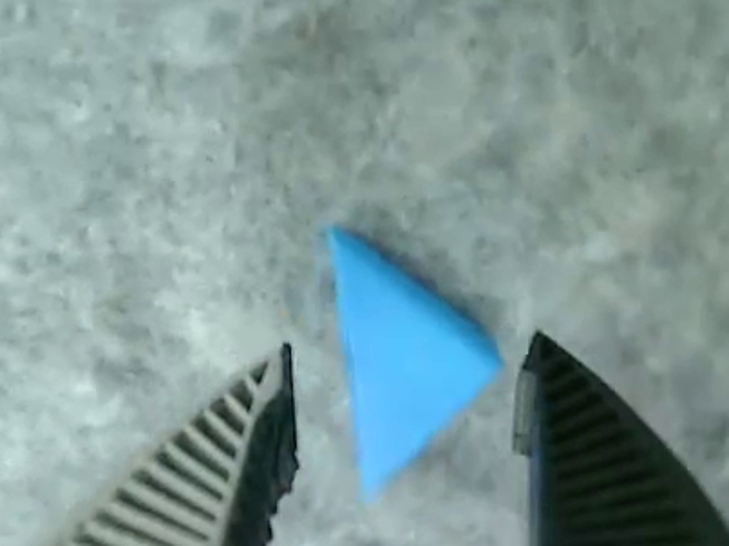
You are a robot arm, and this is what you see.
Q1. how far away is the blue triangle located at (411,349) from the camera in this shot
Answer in centimeters.
A1. Roughly 12.1 centimeters

Q2. Identify whichever of the surface at (187,8) and the surface at (717,496) lies farther from the camera.
A2. The surface at (717,496)

Q3. Which is closer to where the photo was taken from, the surface at (635,527) or the surface at (261,93)?
A3. The surface at (635,527)

Q4. Depth reading at the surface at (435,494)? Answer in centimeters.
A4. Roughly 14.6 centimeters

Q5. What's the z-distance of the surface at (274,275) from the camera? Answer in centimeters.
A5. Roughly 12.5 centimeters

Q6. What's the range from the camera to the surface at (672,37)? Answer in centimeters.
A6. Roughly 11.8 centimeters

Q7. dist the surface at (717,496) to the blue triangle located at (411,349)? Answer in centimeters.
A7. Roughly 7.0 centimeters

Q8. Q: distance between the surface at (435,494) and the surface at (274,275)? Answer in centimeters.
A8. Roughly 5.1 centimeters

